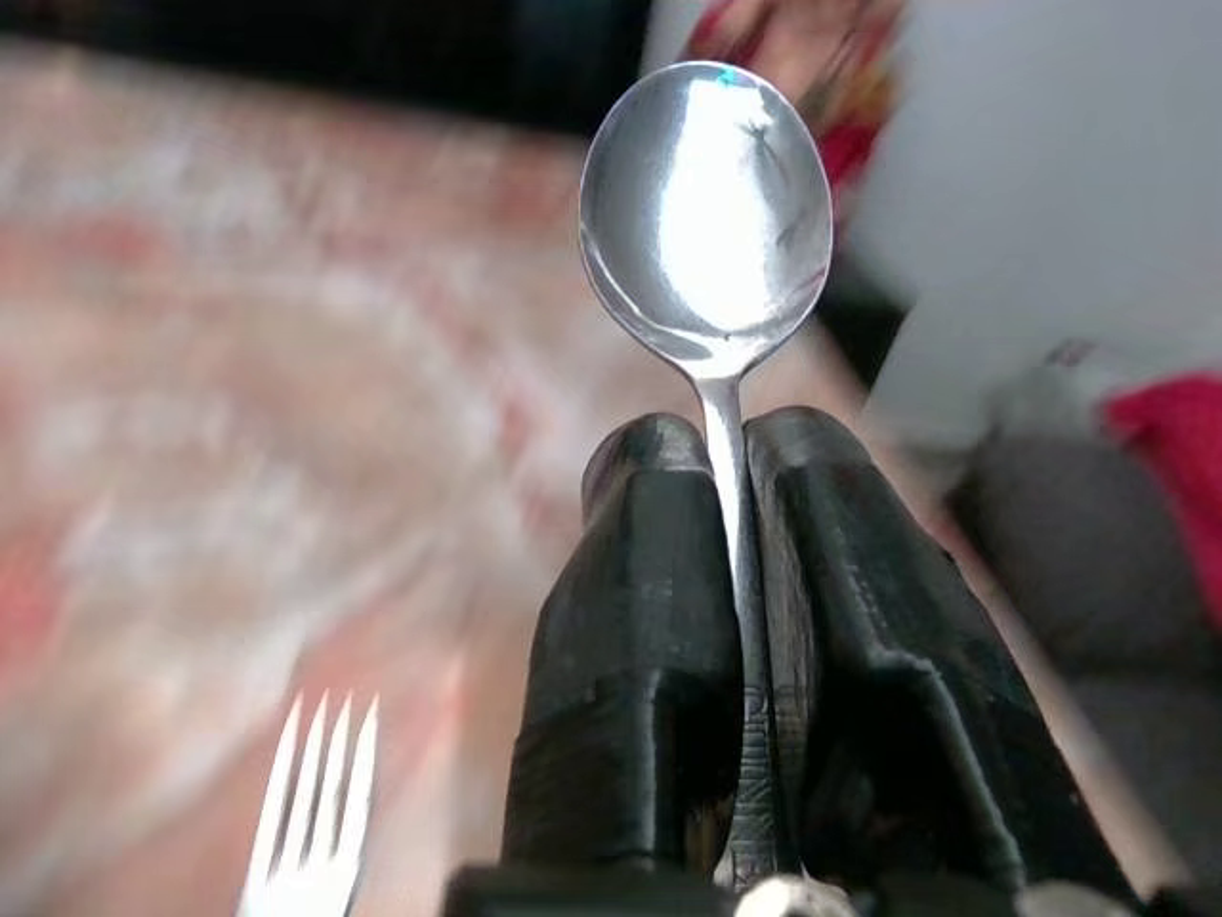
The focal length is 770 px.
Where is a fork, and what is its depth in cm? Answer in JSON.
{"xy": [308, 814], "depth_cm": 19.6}
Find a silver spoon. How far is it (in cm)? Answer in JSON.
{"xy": [707, 191], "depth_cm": 11.9}
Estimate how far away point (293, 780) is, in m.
0.203
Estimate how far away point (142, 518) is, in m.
0.270
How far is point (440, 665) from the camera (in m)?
0.245
